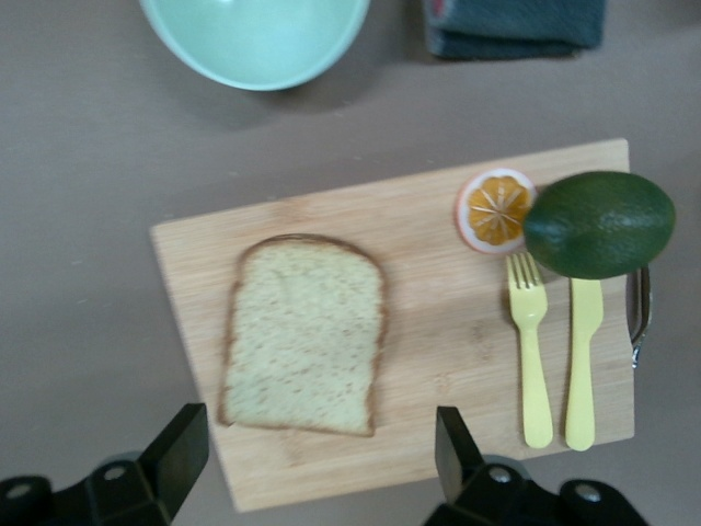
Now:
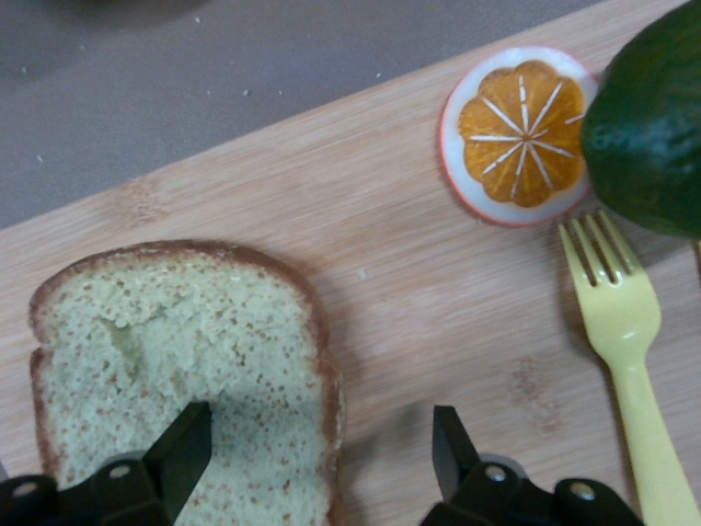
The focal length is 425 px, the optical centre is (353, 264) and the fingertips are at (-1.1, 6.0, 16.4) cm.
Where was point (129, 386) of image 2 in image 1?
[282, 307]
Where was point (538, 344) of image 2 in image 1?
[487, 314]
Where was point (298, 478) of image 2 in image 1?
[359, 365]
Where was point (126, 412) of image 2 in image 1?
[277, 320]
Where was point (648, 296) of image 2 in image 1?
[543, 297]
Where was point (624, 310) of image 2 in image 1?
[531, 302]
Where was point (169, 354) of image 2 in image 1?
[305, 293]
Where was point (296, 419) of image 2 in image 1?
[365, 334]
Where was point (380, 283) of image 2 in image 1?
[414, 271]
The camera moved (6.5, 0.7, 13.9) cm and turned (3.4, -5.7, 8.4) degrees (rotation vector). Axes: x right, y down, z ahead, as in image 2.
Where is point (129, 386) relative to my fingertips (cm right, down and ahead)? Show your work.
Match in image 1: (282, 307)
Lens distortion: small
Without the rotation = (282, 307) rotated by (-3.4, 5.7, -8.4) degrees = (333, 339)
Shift in x = 333 - 129 = 204 px
Pixels from centre = 333 - 353 = -20 px
Depth = (focal length * move right - pixels from centre * move ahead) / shift = (425 * 6.5 - (-20) * 13.9) / 204 = (2762.5 - (-278)) / 204 = 3040.5 / 204 = 14.9 cm
Right of the camera = (x - centre x) * depth / focal length = (129 - 353) * 14.9 / 425 = -7.9 cm
Down from the camera = (y - centre y) * depth / focal length = (386 - 264) * 14.9 / 425 = 4.3 cm
From the fingertips = (right, down, depth) - fingertips = (-7.9, 4.3, 14.9) - (-1.1, 6.0, 16.4) = (-6.8, -1.7, -1.5) cm
Between the fingers? no
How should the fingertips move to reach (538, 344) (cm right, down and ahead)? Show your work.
Match in image 1: (487, 314)
Lens distortion: small, but the point shifts too little to triangulate reliably
Depth ~ 15.8 cm
Right of the camera = (x - centre x) * depth / focal length = (538 - 353) * 15.8 / 425 = 6.9 cm
Down from the camera = (y - centre y) * depth / focal length = (344 - 264) * 15.8 / 425 = 3.0 cm
From the fingertips = (right, down, depth) - fingertips = (6.9, 3.0, 15.8) - (-1.1, 6.0, 16.4) = (8.0, -3.0, -0.6) cm
Between the fingers? no
